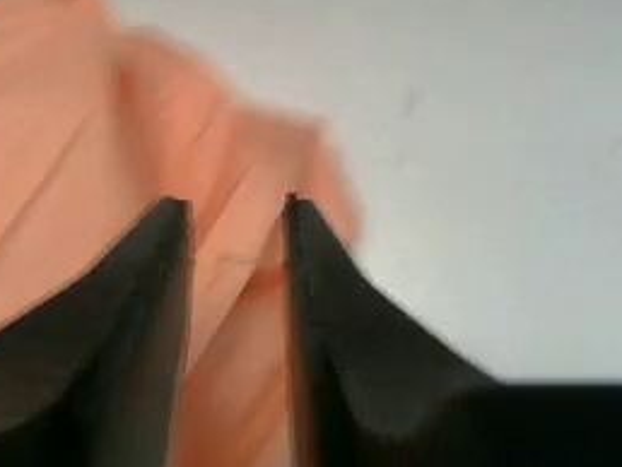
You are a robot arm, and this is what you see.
Measured from the camera, the farther of the spot at pixel <562, 265> and the spot at pixel <112, 92> is the spot at pixel <562, 265>.
Comparing the spot at pixel <230, 362> and the spot at pixel <502, 99>, the more distant object is the spot at pixel <502, 99>.
The spot at pixel <25, 225> is at a depth of 0.235 metres.
